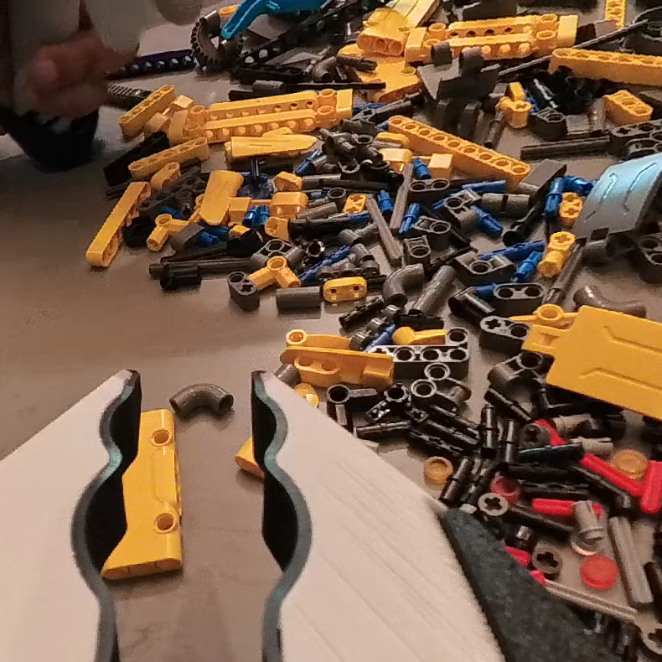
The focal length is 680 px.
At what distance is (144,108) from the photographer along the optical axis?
1.199 ft

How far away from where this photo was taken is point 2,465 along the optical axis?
0.311ft

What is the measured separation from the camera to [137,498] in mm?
190

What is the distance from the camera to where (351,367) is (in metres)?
0.22

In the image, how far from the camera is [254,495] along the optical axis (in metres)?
0.20

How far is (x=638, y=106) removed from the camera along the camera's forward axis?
12.37 inches

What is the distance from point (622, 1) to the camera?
14.96 inches

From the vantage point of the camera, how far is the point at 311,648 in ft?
0.23
